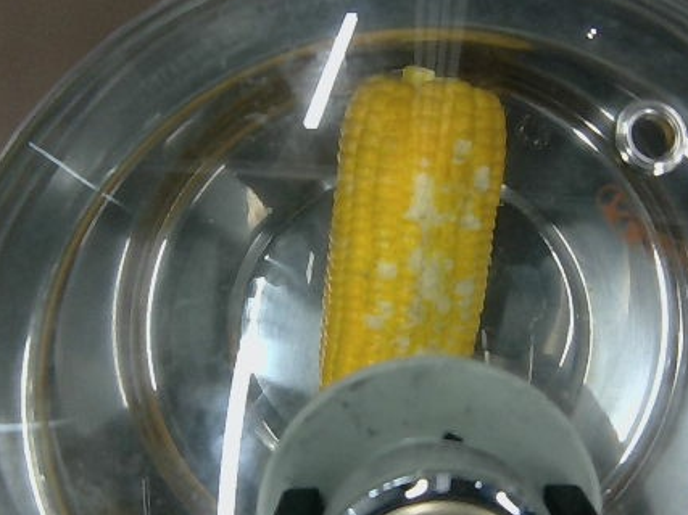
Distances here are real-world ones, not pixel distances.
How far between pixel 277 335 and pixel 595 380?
0.385 ft

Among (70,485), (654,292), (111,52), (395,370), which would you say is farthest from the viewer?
(654,292)

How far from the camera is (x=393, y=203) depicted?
21.7 cm

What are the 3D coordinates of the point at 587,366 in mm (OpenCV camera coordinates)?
(88, 40, 269)

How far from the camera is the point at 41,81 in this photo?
30.5cm

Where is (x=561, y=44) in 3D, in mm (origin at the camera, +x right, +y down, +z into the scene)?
(53, -52, 181)

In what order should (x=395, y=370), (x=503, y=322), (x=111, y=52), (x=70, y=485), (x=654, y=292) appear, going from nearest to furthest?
(x=395, y=370) < (x=111, y=52) < (x=70, y=485) < (x=654, y=292) < (x=503, y=322)

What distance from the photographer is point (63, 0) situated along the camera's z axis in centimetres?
29.9

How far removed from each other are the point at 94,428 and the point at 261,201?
93 mm

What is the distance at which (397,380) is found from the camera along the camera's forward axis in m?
0.152

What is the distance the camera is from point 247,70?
0.190 metres

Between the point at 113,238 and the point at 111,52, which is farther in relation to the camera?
the point at 113,238

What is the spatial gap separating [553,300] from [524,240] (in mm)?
25

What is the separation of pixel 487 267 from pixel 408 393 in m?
0.090

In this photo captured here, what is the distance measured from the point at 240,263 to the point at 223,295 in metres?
0.013

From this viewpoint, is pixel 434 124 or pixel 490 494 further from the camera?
pixel 434 124

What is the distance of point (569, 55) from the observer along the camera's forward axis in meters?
0.183

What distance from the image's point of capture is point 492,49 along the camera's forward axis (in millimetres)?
190

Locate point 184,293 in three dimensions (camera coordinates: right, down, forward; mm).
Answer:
(-55, 13, 263)

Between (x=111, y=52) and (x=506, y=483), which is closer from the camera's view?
(x=506, y=483)

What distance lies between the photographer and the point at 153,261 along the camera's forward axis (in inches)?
9.54

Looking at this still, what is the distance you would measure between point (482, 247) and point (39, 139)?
0.410 ft

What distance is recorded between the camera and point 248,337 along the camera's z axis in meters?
0.280
